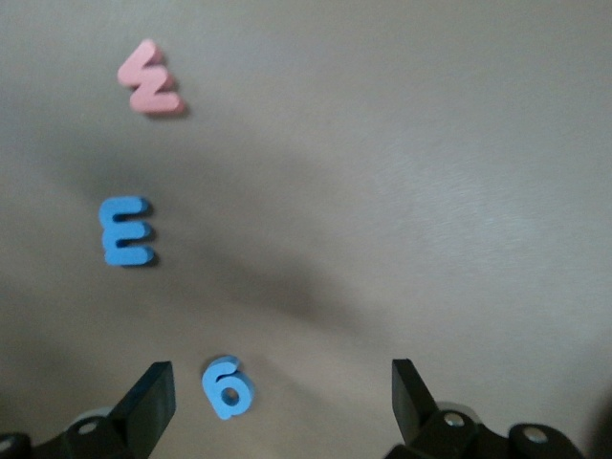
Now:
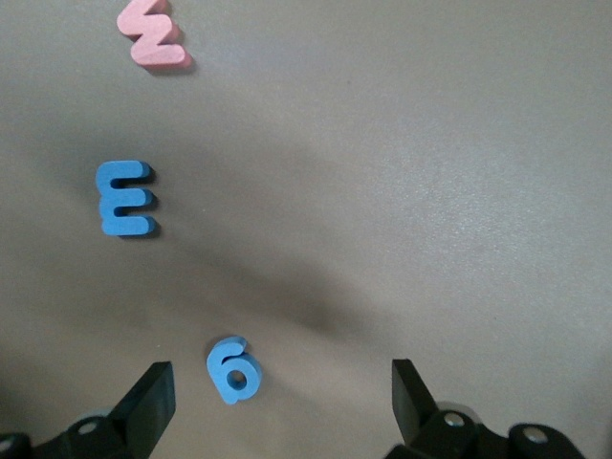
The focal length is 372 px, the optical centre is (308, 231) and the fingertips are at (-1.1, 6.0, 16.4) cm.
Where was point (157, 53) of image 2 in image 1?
[154, 101]
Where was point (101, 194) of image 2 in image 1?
[104, 228]
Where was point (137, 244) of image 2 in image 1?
[137, 272]
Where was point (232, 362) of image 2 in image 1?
[225, 380]
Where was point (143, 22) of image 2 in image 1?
[141, 74]
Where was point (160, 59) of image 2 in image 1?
[156, 107]
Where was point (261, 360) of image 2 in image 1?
[254, 375]
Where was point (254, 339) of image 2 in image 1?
[247, 358]
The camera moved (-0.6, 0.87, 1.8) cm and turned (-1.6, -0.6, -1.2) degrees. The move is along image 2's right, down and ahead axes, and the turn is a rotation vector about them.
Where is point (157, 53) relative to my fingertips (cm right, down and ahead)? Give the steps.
Same point in image 1: (154, 101)
Lens distortion: small
With the camera's turn undone = (154, 101) rotated by (1.6, 0.6, 1.2) degrees = (160, 87)
Disparity in y = 87 − 53 = 34 px
Pixels from centre = 87 − 231 = -144 px
Depth = (focal length × move down − pixels from centre × move ahead) ÷ disparity = (372 × 0.87 − (-144) × 1.8) ÷ 34 = (323.64 − (-259.2)) ÷ 34 = 582.84 ÷ 34 = 17.1 cm
Right of the camera = (x − centre x) × depth ÷ focal length = (157 − 308) × 17.1 ÷ 372 = -6.9 cm
Down from the camera = (y − centre y) × depth ÷ focal length = (53 − 231) × 17.1 ÷ 372 = -8.2 cm
From the fingertips = (right, down, depth) − fingertips = (-6.9, -8.2, 17.1) − (-1.1, 6.0, 16.4) = (-5.8, -14.2, 0.7) cm
Would the fingertips close on that exact spot? no
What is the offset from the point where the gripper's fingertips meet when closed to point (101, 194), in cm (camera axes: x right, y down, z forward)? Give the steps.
Same point in image 1: (104, 228)
Lens distortion: small
With the camera's turn undone = (104, 228) rotated by (1.6, 0.6, 1.2) degrees = (109, 213)
Disparity in y = 213 − 194 = 19 px
Pixels from centre = 213 − 231 = -18 px
Depth = (focal length × move down − pixels from centre × move ahead) ÷ disparity = (372 × 0.87 − (-18) × 1.8) ÷ 19 = (323.64 − (-32.4)) ÷ 19 = 356.04 ÷ 19 = 18.7 cm
Right of the camera = (x − centre x) × depth ÷ focal length = (101 − 308) × 18.7 ÷ 372 = -10.4 cm
Down from the camera = (y − centre y) × depth ÷ focal length = (194 − 231) × 18.7 ÷ 372 = -1.9 cm
From the fingertips = (right, down, depth) − fingertips = (-10.4, -1.9, 18.7) − (-1.1, 6.0, 16.4) = (-9.3, -7.9, 2.3) cm
Would the fingertips close on that exact spot? no
